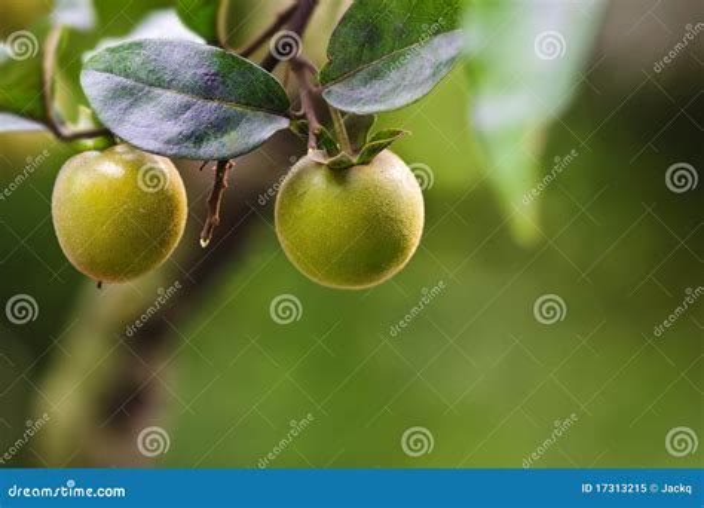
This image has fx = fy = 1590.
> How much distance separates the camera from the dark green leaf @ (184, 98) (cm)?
53.0 cm
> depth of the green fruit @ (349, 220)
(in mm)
545 mm
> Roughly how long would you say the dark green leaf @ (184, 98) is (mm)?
69 mm
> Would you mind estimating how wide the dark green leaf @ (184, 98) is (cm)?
3.8 cm
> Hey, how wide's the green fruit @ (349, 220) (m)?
0.050 m
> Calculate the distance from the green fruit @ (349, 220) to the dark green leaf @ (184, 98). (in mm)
70 mm
